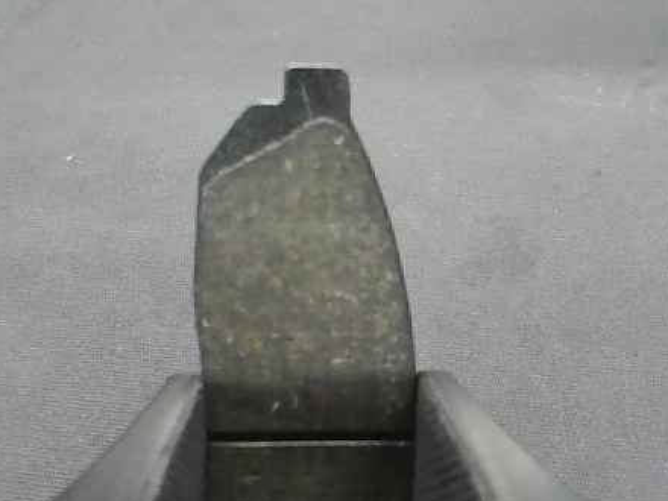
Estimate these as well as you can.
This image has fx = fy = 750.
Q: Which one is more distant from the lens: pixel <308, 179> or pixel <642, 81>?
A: pixel <642, 81>
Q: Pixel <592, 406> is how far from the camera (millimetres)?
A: 371 mm
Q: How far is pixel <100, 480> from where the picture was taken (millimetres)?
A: 88 mm
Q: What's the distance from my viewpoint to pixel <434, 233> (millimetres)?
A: 465 mm
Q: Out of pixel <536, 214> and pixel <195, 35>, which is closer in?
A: pixel <536, 214>
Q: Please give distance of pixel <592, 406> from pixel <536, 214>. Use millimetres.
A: 141 mm
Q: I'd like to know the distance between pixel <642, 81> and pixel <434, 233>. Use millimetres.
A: 233 mm
